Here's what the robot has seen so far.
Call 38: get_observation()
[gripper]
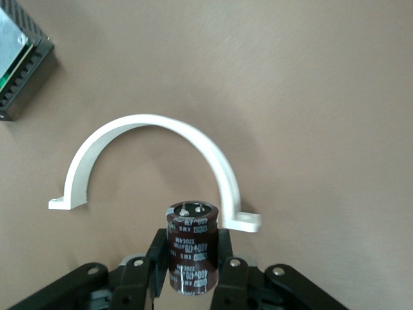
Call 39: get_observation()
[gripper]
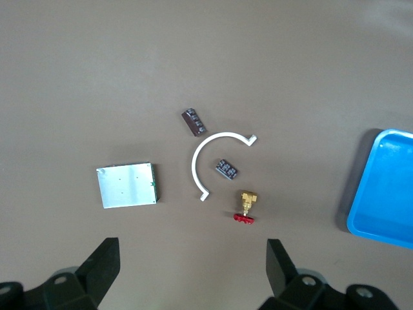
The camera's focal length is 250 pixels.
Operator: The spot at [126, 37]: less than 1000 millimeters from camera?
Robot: yes
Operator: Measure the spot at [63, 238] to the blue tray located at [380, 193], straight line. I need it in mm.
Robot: 815
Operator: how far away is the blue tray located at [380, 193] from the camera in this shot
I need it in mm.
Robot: 610
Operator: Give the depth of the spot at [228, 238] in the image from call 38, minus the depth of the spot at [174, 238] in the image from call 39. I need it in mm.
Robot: -492
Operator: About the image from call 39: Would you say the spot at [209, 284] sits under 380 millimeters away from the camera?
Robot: no
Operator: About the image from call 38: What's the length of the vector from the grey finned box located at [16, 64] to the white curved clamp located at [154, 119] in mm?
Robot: 137
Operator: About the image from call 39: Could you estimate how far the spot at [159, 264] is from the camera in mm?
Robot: 652
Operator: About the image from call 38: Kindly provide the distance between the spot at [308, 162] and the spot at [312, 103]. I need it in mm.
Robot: 48
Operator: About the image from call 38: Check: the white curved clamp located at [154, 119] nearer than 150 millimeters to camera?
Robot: no
